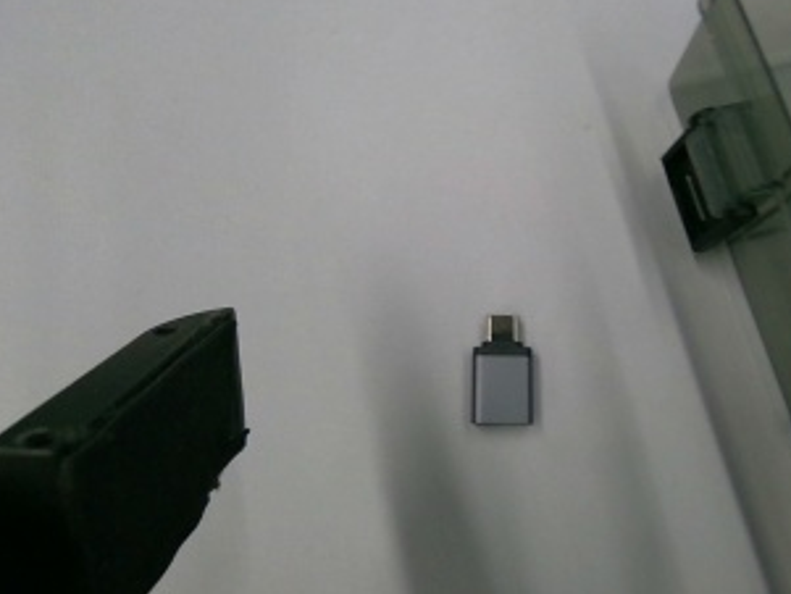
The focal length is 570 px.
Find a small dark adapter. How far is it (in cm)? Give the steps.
Position in the image: (503, 356)
Endpoints: (501, 316), (501, 424)
Apparent span = 424 - 316 = 108 px
True span ≈ 2.6 cm
Depth = focal length * true span / apparent span = 570 * 2.6 / 108 = 13.7 cm
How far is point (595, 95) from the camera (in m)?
0.162
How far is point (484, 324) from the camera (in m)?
0.146
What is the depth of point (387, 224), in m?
0.153
